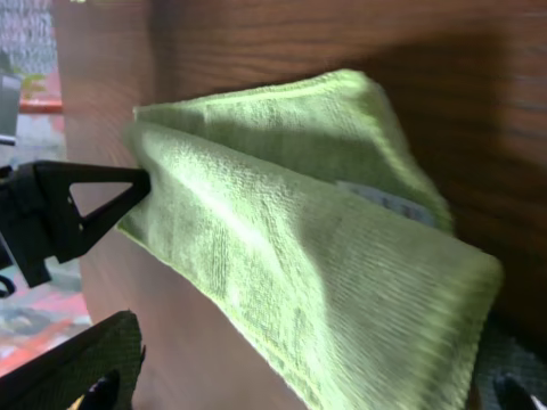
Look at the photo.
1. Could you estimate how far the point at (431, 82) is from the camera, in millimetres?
It's 97 mm away.
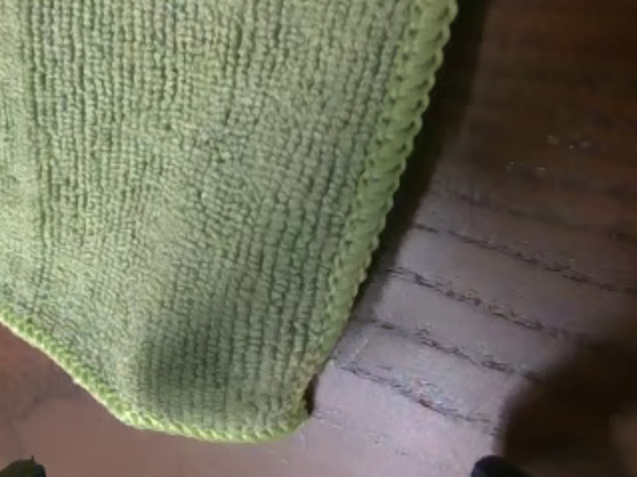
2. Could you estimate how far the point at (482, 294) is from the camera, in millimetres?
It's 93 mm away.
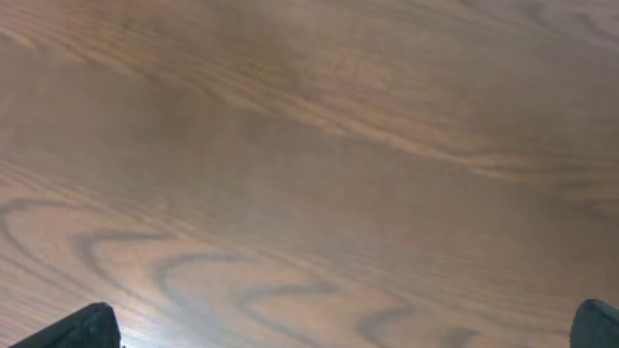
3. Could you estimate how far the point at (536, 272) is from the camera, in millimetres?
It's 514 mm away.
